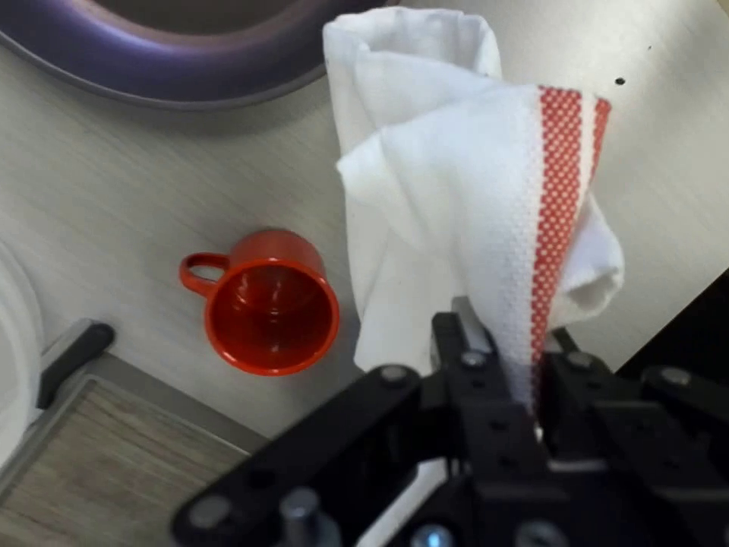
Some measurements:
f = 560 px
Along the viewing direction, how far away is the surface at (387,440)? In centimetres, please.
About 11.3 centimetres from the camera.

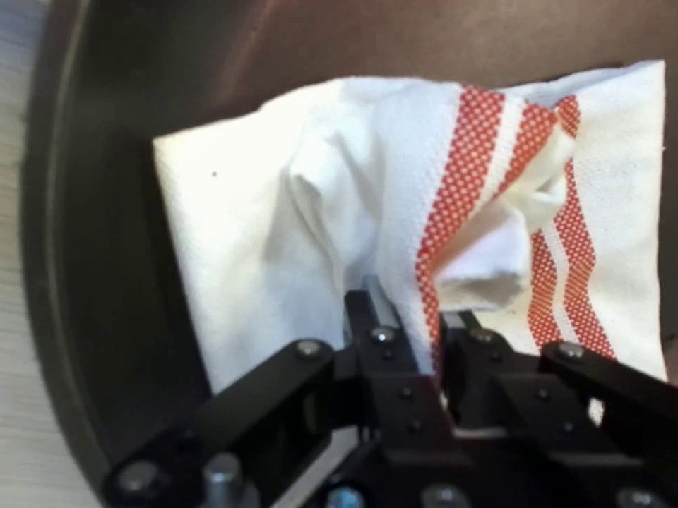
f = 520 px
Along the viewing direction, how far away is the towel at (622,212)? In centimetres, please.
About 19.5 centimetres from the camera.

